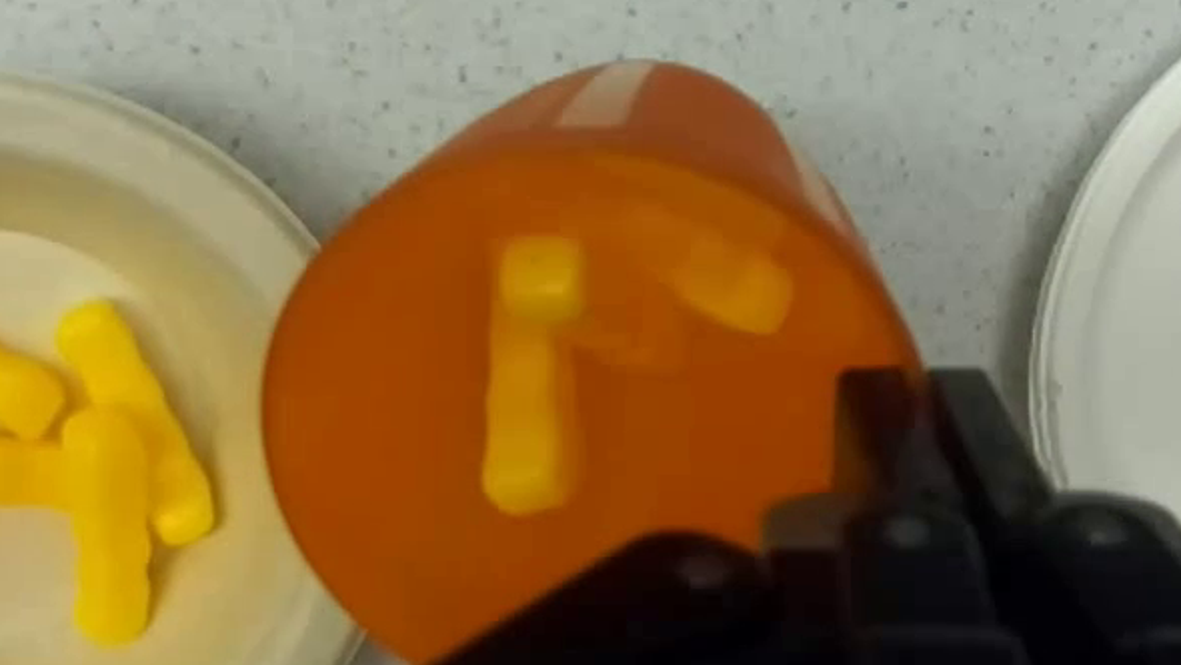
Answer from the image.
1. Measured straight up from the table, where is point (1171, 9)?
0.0 centimetres
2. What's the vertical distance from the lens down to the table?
31.0 centimetres
